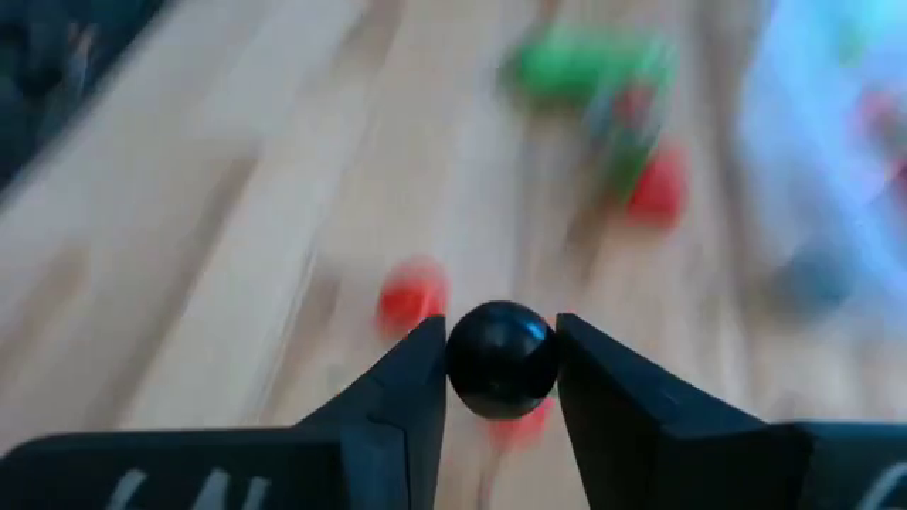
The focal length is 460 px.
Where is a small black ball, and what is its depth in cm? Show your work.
Location: (499, 359)
Opposite edges: (502, 301), (502, 418)
Size in the image = 418 - 301 = 117 px
Actual size ~ 2.5 cm
Distance = focal length * actual size / size in the image = 460 * 2.5 / 117 = 9.8 cm
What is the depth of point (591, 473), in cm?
8.1
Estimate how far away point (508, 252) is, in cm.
20.2
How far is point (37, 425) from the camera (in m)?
0.150
